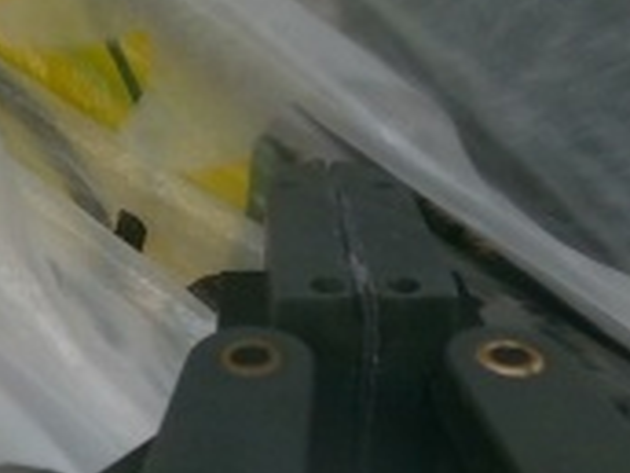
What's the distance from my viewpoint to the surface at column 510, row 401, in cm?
approx. 6.6 cm
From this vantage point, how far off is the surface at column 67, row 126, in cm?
approx. 13.9 cm
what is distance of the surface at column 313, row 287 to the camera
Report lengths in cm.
approx. 8.1 cm
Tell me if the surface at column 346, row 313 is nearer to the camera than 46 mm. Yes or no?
no
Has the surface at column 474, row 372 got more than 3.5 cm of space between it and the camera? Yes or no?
yes
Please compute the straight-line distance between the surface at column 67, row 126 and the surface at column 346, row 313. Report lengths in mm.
approx. 82 mm
